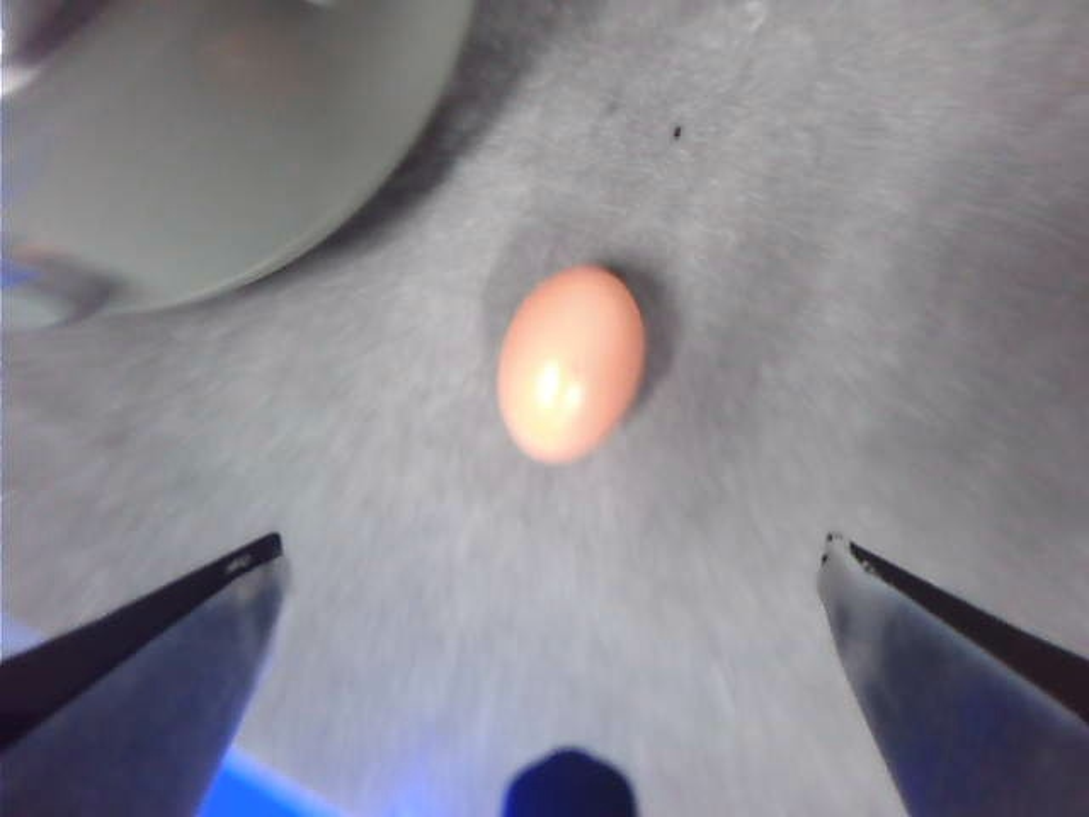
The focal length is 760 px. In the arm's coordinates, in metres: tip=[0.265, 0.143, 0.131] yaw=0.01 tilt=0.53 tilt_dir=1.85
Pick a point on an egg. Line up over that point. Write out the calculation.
Egg: at (572, 363)
Where the gripper would land: (611, 534)
Gap right in the picture ≈ -0.008 m
Gap up in the picture ≈ 0.050 m
Picture right, in the arm's axes = (cos(yaw), sin(yaw)) = (cos(0.01), sin(0.01)) = (1.000, 0.010)
Picture up, in the arm's axes = (-sin(yaw), cos(yaw)) = (-0.010, 1.000)
Move = gap right * picture right + gap up * picture up = -0.008 * (1.000, 0.010) + 0.050 * (-0.010, 1.000) = (-0.009, 0.050) m
New position = tip + move = (0.265, 0.143) + (-0.009, 0.050) = (0.256, 0.193) m
Length of the move = sqrt((-0.009)^2 + 0.050^2) = 0.051 m
Already lined up (within 0.02 m)? 0.051 >= 0.02, so no
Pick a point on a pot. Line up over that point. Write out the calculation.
Pot: at (203, 137)
Where the gripper would land: (611, 534)
Gap right in the picture ≈ -0.089 m
Gap up in the picture ≈ 0.095 m
Picture right, in the arm's axes = (cos(yaw), sin(yaw)) = (cos(0.01), sin(0.01)) = (1.000, 0.010)
Picture up, in the arm's axes = (-sin(yaw), cos(yaw)) = (-0.010, 1.000)
Move = gap right * picture right + gap up * picture up = -0.089 * (1.000, 0.010) + 0.095 * (-0.010, 1.000) = (-0.090, 0.094) m
New position = tip + move = (0.265, 0.143) + (-0.090, 0.094) = (0.175, 0.237) m
Length of the move = sqrt((-0.090)^2 + 0.094^2) = 0.130 m
Already lined up (within 0.02 m)? 0.130 >= 0.02, so no
